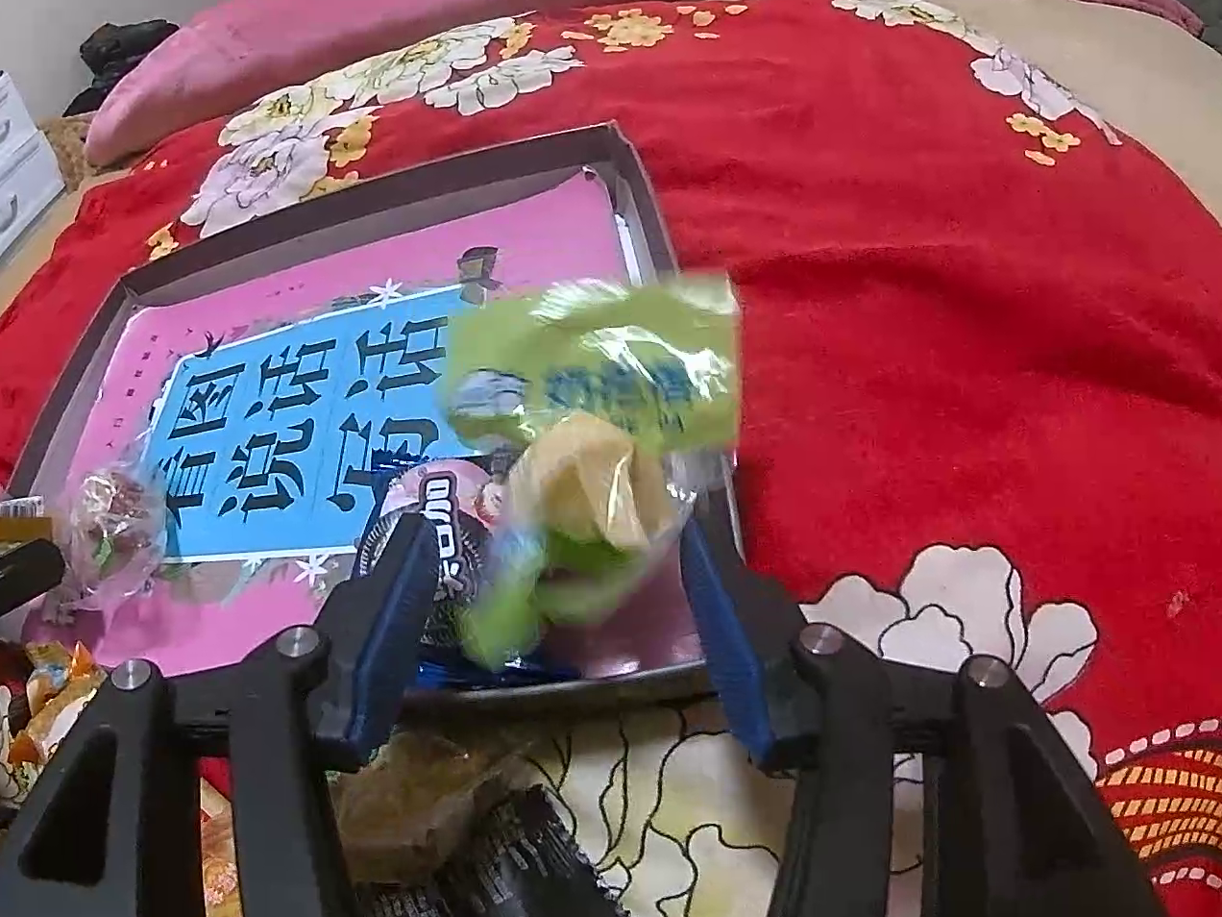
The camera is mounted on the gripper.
Question: I'm curious how wide the yellow snack at (583, 480) is.
Answer: 0.9 in.

Question: How long is the yellow snack at (583, 480) from one end to the other?
Answer: 1.2 in.

